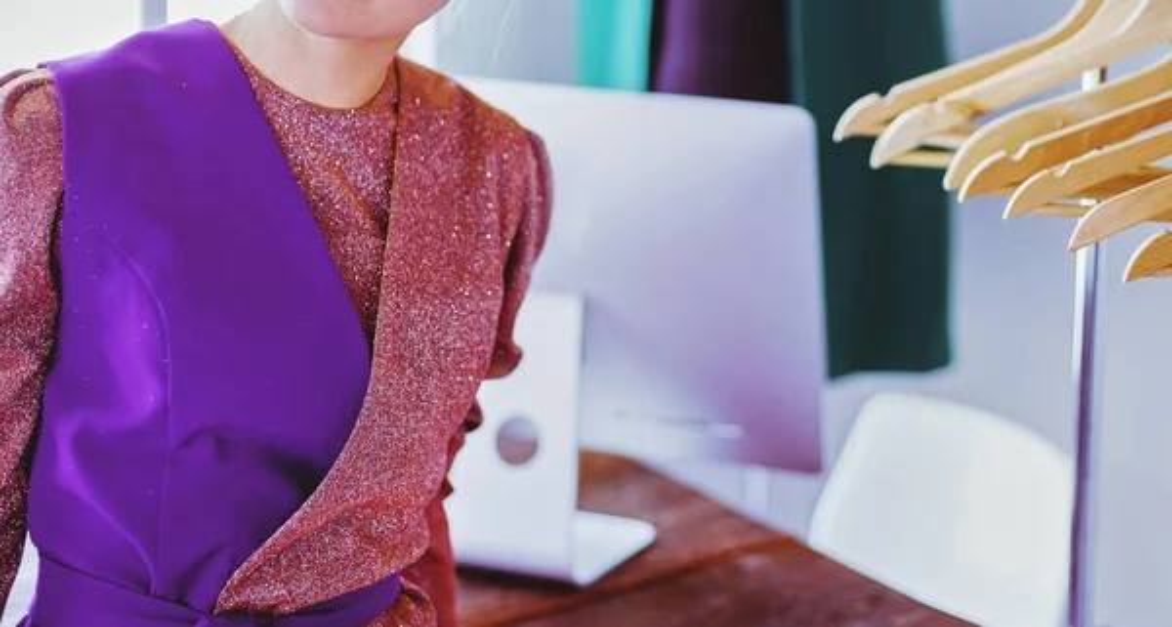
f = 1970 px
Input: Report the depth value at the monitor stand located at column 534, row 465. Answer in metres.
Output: Roughly 2.23 m from the viewpoint.
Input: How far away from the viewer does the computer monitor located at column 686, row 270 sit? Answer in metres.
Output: It's 2.23 m away.
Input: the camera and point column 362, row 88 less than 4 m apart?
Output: Yes.
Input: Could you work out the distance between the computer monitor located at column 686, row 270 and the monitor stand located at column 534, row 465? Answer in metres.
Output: Approximately 0.28 m.
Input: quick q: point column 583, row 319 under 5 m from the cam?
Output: Yes.
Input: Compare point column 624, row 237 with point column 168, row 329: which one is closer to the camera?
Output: The nearer one is point column 168, row 329.
